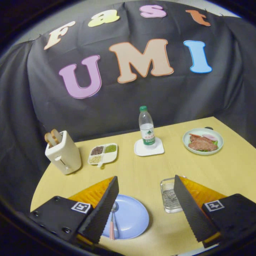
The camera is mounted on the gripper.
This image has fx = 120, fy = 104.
Pick the nearer of the light wooden tabletop seen at (237, 171) and the cream toaster seen at (64, 155). Reply in plain English.

Of the light wooden tabletop seen at (237, 171) and the cream toaster seen at (64, 155), the lower depth value goes to the light wooden tabletop.

Which is at a greater distance from the camera, the round blue plate seen at (131, 217) or the white divided tray seen at (103, 154)? Reply in plain English.

Of the round blue plate seen at (131, 217) and the white divided tray seen at (103, 154), the camera is farther from the white divided tray.

is point (180, 181) closer than 0.065 m to the camera
Yes or no?

No.

Can you tell how far the white square coaster seen at (147, 152) is from the camera? Reply in plain English.

The distance between the lens and the white square coaster seen at (147, 152) is 0.518 m.

Can you tell me whether point (107, 96) or point (154, 175) is closer to the camera? Reply in plain English.

Between point (107, 96) and point (154, 175), the one that comes first in depth is point (154, 175).

How far would I have to move to get from the cream toaster seen at (64, 155) to the white divided tray seen at (103, 154) in a straight line? Reply in plain English.

The cream toaster seen at (64, 155) and the white divided tray seen at (103, 154) sit about 0.199 m from each other.

